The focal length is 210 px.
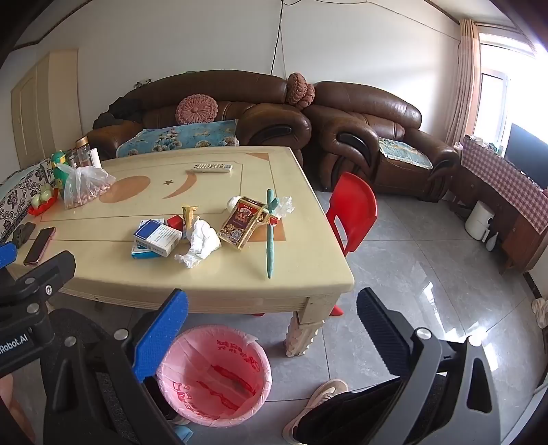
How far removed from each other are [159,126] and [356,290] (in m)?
1.980

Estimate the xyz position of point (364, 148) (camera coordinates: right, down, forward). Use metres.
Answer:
(0.690, -0.614, 1.367)

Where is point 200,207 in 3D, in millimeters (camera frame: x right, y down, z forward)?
(-184, -60, 523)

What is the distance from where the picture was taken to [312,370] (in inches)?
24.25

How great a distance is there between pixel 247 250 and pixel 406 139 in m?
2.234

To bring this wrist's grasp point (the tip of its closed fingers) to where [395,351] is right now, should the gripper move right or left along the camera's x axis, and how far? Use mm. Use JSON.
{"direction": "right", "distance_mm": 52}

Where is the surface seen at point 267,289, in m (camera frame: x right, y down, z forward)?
(-0.007, 0.099, 0.350)

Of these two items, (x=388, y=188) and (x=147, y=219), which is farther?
(x=388, y=188)

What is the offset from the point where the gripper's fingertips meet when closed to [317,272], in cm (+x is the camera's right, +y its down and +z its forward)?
(8.5, 4.0, 25.1)

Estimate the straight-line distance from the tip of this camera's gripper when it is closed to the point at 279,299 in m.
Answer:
0.268

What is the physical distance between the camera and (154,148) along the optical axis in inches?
48.33

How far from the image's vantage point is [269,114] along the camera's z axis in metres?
1.200

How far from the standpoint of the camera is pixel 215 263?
38.2 cm

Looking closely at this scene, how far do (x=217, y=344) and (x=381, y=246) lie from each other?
3.447 feet

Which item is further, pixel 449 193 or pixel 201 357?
pixel 449 193

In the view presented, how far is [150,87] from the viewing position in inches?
57.08

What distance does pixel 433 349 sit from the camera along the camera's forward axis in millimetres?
55

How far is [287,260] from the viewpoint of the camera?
40.1cm

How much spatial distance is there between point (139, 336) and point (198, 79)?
2109 mm

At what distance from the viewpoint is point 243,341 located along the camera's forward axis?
1.497ft

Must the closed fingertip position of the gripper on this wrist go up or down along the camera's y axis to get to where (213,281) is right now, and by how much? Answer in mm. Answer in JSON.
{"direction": "down", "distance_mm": 51}

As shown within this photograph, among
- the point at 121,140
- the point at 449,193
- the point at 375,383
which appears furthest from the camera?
the point at 449,193

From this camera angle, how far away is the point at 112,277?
0.324 m

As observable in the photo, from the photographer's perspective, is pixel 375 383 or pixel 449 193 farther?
pixel 449 193

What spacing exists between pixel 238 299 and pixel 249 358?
0.265 meters

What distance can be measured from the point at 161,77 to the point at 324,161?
1.889m

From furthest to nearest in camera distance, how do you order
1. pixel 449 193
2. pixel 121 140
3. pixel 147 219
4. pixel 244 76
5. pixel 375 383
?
1. pixel 449 193
2. pixel 244 76
3. pixel 121 140
4. pixel 375 383
5. pixel 147 219
